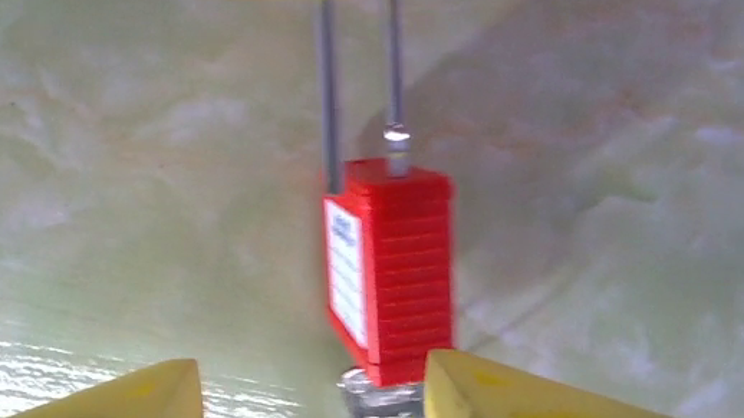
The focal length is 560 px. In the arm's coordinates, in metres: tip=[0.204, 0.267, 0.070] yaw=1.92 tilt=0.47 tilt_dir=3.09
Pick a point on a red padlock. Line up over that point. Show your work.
Red padlock: pixel (400, 263)
Spot straight below the gripper: (267, 298)
Gap right in the picture: about 0.024 m
Gap up in the picture: about 0.015 m
Picture right, in the arm's axes = (cos(yaw), sin(yaw)) = (cos(1.92), sin(1.92)) = (-0.342, 0.940)
Picture up, in the arm's axes = (-sin(yaw), cos(yaw)) = (-0.940, -0.342)
Move = gap right * picture right + gap up * picture up = 0.024 * (-0.342, 0.940) + 0.015 * (-0.940, -0.342) = (-0.022, 0.017) m
Target = tip + move = (0.204, 0.267) + (-0.022, 0.017) = (0.182, 0.284) m
Distance to move = sqrt((-0.022)^2 + 0.017^2) = 0.028 m
Lined up before the move (within 0.02 m)? 0.028 >= 0.02, so no
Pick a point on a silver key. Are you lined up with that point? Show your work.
Silver key: pixel (385, 410)
Spot straight below the gripper: (267, 298)
Gap right in the picture: about 0.033 m
Gap up in the picture: about -0.033 m
Picture right, in the arm's axes = (cos(yaw), sin(yaw)) = (cos(1.92), sin(1.92)) = (-0.342, 0.940)
Picture up, in the arm's axes = (-sin(yaw), cos(yaw)) = (-0.940, -0.342)
Move = gap right * picture right + gap up * picture up = 0.033 * (-0.342, 0.940) + (-0.033) * (-0.940, -0.342) = (0.020, 0.042) m
Target = tip + move = (0.204, 0.267) + (0.020, 0.042) = (0.224, 0.309) m
Distance to move = sqrt(0.020^2 + 0.042^2) = 0.047 m
Lined up (within 0.02 m)? 0.047 >= 0.02, so no
